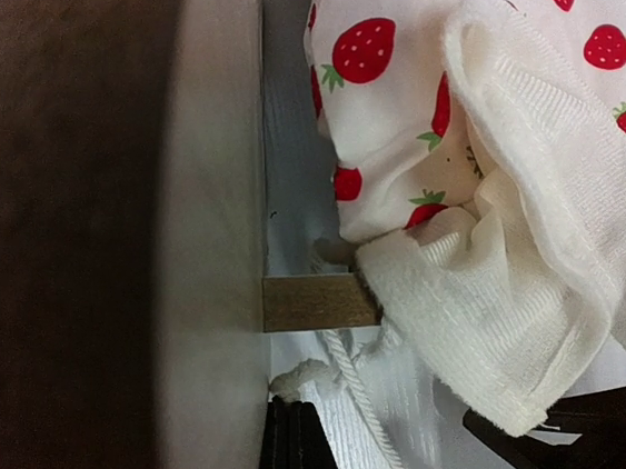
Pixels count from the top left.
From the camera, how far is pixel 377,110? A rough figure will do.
~83mm.
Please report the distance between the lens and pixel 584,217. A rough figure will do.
~84mm.
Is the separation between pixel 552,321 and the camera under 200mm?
Yes.
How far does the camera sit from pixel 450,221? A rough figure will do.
~90mm.
